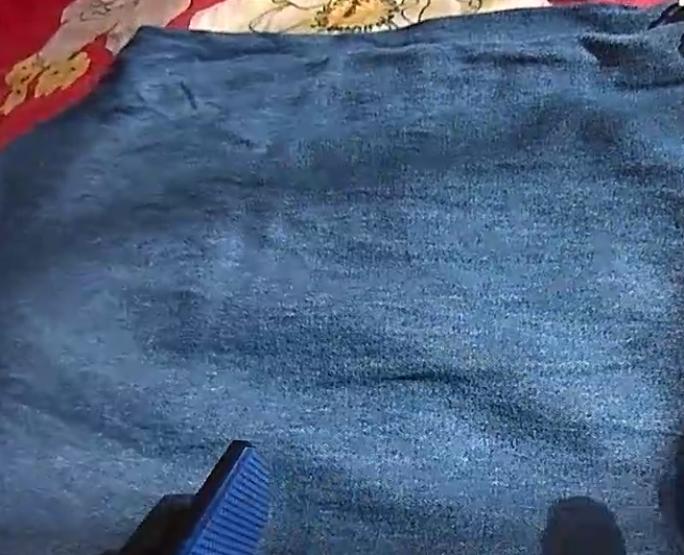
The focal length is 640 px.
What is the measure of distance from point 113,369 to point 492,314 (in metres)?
0.110

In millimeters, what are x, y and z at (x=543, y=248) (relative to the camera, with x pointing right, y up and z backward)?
(51, 7, -156)

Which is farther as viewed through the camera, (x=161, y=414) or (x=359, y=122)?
(x=359, y=122)

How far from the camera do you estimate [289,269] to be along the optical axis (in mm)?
178

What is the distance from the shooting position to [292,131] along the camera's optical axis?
0.206m

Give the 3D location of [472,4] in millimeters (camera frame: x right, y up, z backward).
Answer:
(51, 116, -249)

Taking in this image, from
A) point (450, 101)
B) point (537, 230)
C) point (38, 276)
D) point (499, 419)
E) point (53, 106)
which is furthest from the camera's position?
point (53, 106)

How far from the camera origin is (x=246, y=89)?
23.0 cm

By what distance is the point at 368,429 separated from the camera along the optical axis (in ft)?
0.473

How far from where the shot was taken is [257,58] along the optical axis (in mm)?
242

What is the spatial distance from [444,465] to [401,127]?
0.103m

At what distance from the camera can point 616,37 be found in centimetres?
17.1

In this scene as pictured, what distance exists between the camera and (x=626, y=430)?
0.414ft

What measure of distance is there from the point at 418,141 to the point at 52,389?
136 mm

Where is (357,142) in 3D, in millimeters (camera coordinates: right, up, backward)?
(4, 41, -193)

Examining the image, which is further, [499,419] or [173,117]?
[173,117]

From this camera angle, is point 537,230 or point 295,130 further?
point 295,130

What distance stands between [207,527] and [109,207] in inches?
6.18

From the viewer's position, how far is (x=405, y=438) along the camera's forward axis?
0.140 metres

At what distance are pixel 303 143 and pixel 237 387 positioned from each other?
0.267 ft

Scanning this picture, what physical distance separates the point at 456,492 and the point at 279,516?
41 mm

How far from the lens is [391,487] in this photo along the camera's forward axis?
0.439 ft

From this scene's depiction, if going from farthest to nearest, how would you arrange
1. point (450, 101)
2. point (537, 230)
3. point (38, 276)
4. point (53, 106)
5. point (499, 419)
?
point (53, 106)
point (38, 276)
point (450, 101)
point (537, 230)
point (499, 419)
